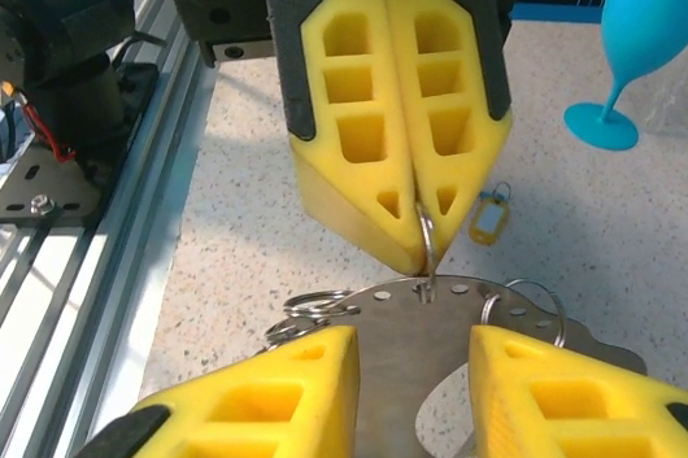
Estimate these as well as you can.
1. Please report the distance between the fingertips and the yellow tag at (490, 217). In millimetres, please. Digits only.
312
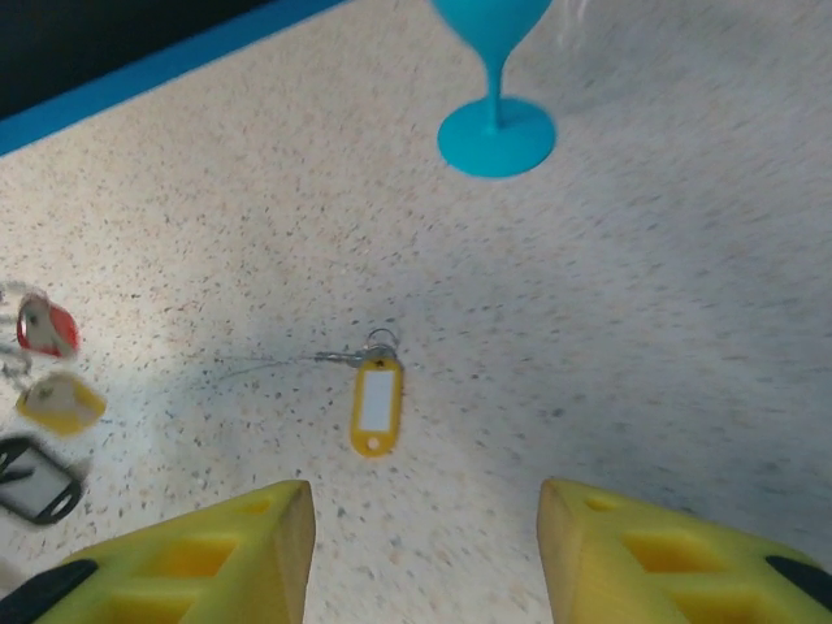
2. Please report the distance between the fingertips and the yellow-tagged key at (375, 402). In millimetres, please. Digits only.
151
